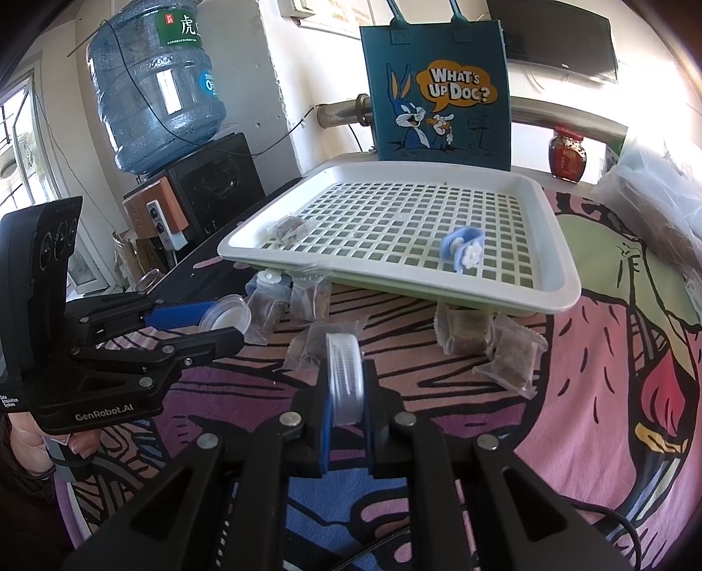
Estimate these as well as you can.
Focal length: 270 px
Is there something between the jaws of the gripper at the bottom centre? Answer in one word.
Yes
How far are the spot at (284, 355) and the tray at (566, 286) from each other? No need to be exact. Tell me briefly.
Around 19 cm, point to point.
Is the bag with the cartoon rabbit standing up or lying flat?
The bag is standing upright.
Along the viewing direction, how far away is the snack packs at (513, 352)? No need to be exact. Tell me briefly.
Close to 13 cm.
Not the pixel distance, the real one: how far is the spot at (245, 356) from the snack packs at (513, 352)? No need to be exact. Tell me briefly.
Around 18 cm, point to point.
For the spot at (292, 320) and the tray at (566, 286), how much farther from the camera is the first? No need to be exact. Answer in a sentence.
The spot at (292, 320) is farther by 6 cm.
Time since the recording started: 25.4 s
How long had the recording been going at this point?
25.4 seconds
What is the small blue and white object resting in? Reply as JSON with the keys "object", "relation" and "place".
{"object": "small blue and white object", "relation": "in", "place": "white tray with a grid bottom"}
